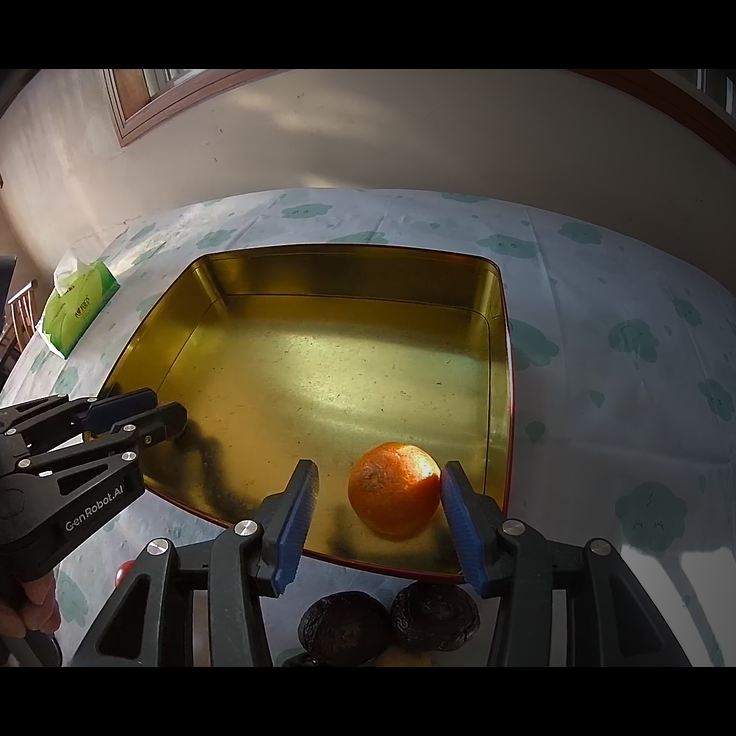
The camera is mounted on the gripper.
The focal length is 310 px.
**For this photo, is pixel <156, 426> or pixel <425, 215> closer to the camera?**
pixel <156, 426>

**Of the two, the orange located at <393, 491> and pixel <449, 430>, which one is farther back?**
pixel <449, 430>

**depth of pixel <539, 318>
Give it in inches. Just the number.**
8.2

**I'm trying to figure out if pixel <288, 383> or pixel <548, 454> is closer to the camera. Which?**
pixel <548, 454>

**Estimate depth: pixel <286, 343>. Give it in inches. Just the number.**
8.5

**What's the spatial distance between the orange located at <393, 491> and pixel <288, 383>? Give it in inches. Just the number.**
4.3

